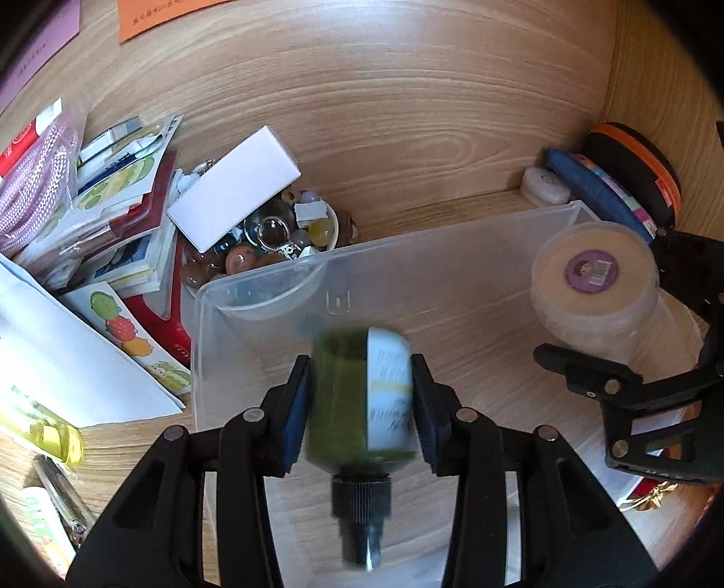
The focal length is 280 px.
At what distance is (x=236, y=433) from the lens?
65 mm

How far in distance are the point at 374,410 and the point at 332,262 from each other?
7.6 cm

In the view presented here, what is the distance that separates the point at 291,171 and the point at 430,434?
0.128 meters

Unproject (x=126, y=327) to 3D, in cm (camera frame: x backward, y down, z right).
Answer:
(-9.8, 1.7, -11.4)

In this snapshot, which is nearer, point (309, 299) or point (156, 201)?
point (156, 201)

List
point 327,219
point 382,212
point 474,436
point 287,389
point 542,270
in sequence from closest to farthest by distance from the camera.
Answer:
1. point 474,436
2. point 287,389
3. point 542,270
4. point 327,219
5. point 382,212

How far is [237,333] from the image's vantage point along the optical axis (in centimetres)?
14.9

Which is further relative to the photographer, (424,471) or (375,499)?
(424,471)

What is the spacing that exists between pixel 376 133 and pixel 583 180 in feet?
0.785

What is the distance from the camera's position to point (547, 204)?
252mm

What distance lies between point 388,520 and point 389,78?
28.6 centimetres

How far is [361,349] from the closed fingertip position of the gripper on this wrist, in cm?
4.8

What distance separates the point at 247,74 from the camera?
0.416 ft

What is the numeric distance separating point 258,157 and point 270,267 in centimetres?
5.5

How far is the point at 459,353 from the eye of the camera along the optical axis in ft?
0.556

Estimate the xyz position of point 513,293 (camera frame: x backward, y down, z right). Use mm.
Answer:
(-195, 0, 119)

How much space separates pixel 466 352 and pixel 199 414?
155 millimetres

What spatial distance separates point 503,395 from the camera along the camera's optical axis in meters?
0.151

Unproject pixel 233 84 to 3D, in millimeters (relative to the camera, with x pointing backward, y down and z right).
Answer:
(-128, -136, -83)

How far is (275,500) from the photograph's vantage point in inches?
4.66

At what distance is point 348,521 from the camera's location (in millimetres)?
64

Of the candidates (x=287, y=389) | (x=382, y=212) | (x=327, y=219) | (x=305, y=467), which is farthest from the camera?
(x=382, y=212)

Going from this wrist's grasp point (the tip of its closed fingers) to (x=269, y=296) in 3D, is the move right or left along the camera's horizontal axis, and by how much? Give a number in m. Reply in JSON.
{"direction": "left", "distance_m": 0.048}

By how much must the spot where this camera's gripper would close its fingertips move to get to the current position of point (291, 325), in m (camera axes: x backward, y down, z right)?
(-0.037, -0.015, -0.043)

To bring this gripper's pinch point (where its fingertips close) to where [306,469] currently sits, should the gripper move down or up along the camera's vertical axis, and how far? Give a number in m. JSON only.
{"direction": "down", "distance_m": 0.064}

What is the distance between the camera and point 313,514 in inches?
4.51

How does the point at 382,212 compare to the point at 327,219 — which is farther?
the point at 382,212
